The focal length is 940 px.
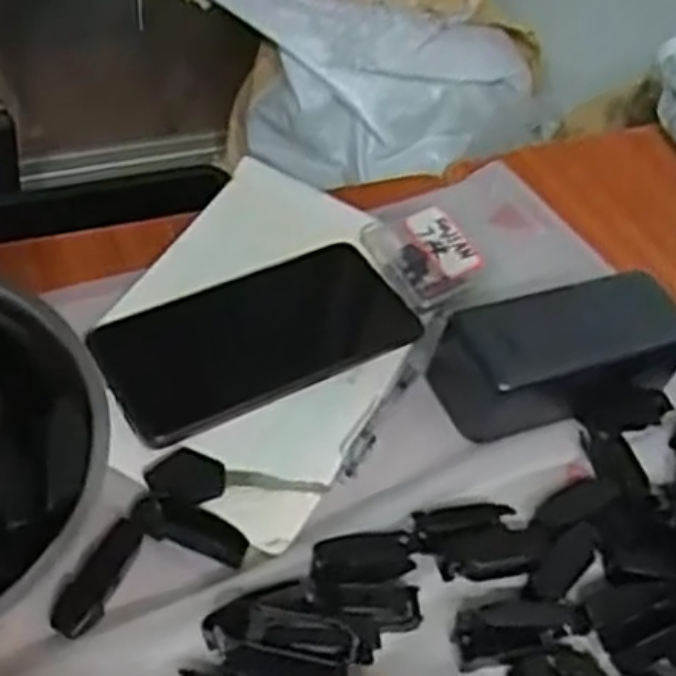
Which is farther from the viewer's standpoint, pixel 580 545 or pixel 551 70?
pixel 551 70

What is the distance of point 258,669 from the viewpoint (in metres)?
0.37

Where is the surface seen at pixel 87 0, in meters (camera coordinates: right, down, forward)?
(-0.333, -0.449, 1.223)

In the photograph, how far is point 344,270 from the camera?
0.53 meters

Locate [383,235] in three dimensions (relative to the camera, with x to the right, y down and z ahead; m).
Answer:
(0.026, -0.059, 0.540)

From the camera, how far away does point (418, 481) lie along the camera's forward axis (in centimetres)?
45.2

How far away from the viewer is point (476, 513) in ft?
1.44

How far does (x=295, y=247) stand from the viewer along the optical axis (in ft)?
1.72

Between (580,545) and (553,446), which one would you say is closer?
(580,545)

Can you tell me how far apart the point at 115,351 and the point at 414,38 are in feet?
2.27

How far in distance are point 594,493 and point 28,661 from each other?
0.887 feet

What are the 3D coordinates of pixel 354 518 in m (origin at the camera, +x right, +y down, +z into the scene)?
(0.007, 0.083, 0.433)

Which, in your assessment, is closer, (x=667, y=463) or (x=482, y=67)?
(x=667, y=463)

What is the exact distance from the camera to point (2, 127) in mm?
1077

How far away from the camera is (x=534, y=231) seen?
58.5 cm

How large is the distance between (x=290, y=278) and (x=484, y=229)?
141 millimetres

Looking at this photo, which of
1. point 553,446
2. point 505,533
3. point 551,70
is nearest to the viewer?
point 505,533

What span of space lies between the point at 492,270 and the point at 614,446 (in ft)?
0.48

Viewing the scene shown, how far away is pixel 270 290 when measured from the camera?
0.51 meters

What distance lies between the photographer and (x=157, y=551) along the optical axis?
0.41 meters

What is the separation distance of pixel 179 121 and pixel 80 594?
1180 mm

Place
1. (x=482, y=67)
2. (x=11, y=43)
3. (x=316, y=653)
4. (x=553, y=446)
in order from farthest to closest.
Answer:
(x=11, y=43) > (x=482, y=67) > (x=553, y=446) > (x=316, y=653)

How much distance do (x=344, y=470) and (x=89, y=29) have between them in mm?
1024
